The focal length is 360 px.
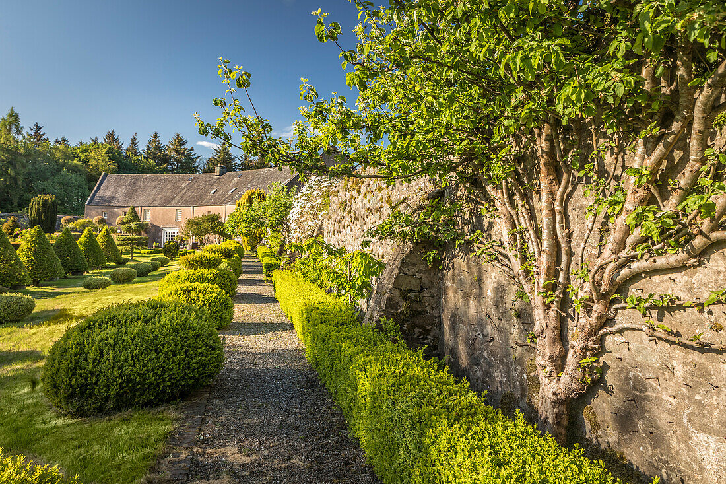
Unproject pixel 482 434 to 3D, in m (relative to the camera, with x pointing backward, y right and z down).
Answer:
(-2.50, 0.83, 1.33)

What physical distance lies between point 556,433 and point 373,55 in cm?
400

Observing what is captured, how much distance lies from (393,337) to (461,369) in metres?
1.04

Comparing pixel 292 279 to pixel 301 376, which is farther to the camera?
pixel 292 279

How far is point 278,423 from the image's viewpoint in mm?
4594

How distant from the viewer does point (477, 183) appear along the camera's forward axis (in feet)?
14.6

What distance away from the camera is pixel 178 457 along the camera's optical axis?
3713 millimetres

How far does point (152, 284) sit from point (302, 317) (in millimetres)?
11159

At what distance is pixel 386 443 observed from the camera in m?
3.17

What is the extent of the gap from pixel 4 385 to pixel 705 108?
839cm

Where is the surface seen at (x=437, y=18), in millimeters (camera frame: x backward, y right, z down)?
(-3230, 669, -1997)

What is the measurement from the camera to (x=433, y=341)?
5598 mm

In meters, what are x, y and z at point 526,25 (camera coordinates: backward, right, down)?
(-2.37, 1.07, -1.42)

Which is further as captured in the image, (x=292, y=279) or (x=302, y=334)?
(x=292, y=279)

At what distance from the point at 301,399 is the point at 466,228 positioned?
3.42 meters

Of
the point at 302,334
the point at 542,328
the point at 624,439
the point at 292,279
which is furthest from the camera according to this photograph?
the point at 292,279

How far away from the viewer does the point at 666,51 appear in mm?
2438

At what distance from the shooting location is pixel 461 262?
485cm

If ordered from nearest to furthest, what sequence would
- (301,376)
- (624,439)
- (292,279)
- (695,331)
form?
(695,331) < (624,439) < (301,376) < (292,279)

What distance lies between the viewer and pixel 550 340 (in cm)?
328

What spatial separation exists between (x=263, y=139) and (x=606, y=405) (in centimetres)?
429

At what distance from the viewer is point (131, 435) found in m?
3.96

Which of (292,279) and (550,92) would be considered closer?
(550,92)
